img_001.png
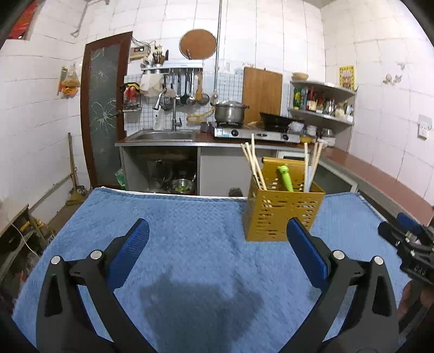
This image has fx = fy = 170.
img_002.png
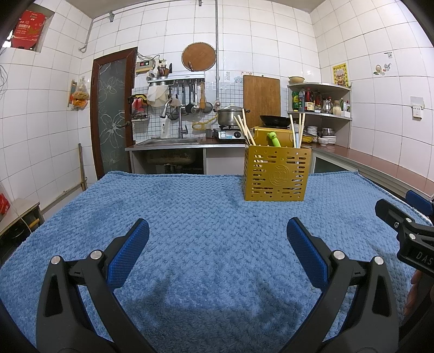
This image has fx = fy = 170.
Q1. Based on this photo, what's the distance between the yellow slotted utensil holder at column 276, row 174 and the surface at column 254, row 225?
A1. That's roughly 13.6 centimetres.

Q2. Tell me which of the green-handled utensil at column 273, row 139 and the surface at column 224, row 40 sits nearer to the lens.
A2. The green-handled utensil at column 273, row 139 is nearer the lens.

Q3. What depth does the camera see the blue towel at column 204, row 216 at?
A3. It's 31.7 centimetres away.

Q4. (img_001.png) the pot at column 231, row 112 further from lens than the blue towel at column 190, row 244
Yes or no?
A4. yes

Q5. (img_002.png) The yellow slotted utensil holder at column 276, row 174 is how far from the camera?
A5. That's 36.1 centimetres.

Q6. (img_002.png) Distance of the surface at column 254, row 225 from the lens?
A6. That's 28.8 centimetres.

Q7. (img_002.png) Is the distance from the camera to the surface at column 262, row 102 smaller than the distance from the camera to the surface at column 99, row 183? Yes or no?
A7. no

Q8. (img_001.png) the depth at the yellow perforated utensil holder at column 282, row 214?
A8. Estimated at 31.1 centimetres.

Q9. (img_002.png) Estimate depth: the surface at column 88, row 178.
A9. About 178.2 centimetres from the camera.

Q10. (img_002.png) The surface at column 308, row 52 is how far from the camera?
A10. Somewhere near 150.1 centimetres.

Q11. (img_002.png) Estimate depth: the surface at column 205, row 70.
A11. About 153.1 centimetres from the camera.

